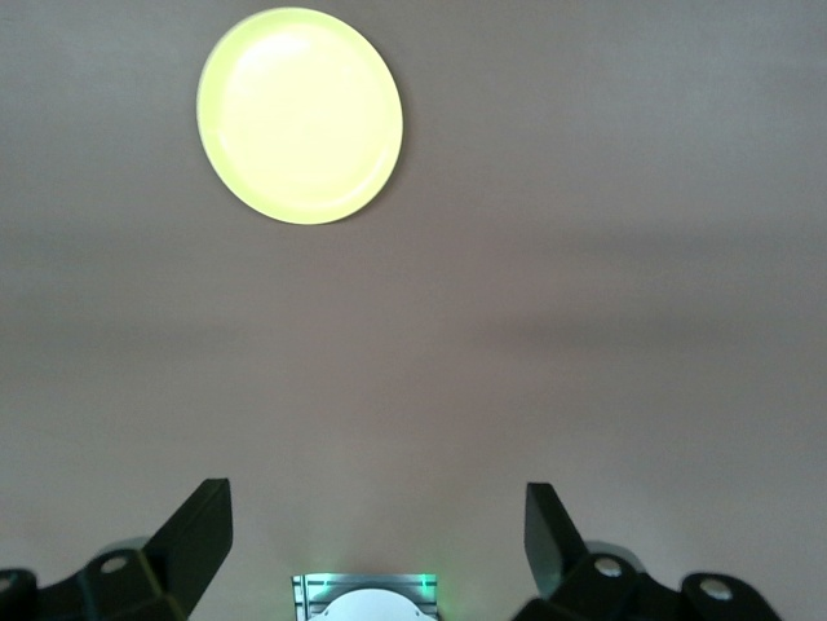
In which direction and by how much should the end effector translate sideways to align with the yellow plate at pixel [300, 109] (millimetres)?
Left by 93 mm
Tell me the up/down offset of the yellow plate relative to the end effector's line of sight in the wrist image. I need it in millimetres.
Up by 211 mm
